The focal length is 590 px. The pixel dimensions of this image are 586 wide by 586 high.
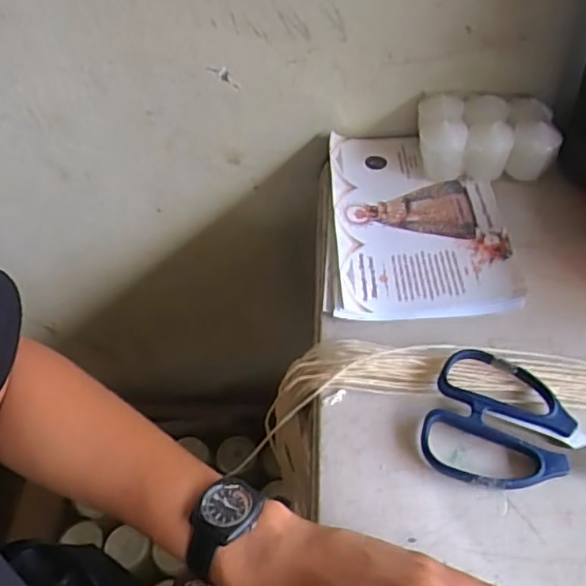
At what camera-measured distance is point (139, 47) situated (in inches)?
21.04

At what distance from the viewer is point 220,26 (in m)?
0.523

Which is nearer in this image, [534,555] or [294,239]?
[534,555]

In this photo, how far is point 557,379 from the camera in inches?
15.34

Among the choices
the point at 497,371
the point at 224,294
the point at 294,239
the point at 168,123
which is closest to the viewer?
the point at 497,371

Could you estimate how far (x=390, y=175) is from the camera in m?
0.550

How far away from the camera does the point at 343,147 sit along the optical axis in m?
0.581

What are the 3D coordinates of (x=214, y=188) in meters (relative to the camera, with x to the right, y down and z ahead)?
(-0.085, -0.114, 0.648)

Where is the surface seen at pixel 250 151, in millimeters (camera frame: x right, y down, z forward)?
(-44, -144, 606)

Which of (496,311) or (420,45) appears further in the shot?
(420,45)

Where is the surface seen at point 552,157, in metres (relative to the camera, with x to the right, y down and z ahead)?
(0.227, -0.118, 0.520)

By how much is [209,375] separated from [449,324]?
0.517 m

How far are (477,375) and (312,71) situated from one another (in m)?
0.324

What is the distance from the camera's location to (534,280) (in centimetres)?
44.7

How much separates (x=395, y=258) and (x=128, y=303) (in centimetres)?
44.7

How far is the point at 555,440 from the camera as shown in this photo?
0.361 m

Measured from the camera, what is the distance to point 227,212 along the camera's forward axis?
0.677 meters

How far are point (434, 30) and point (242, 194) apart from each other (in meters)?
0.253

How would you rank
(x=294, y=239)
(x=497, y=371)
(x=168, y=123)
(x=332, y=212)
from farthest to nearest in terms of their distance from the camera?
(x=294, y=239), (x=168, y=123), (x=332, y=212), (x=497, y=371)

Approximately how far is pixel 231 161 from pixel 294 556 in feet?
1.400

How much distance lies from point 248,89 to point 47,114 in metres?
0.200

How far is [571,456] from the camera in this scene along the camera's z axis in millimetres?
358

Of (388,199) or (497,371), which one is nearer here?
(497,371)
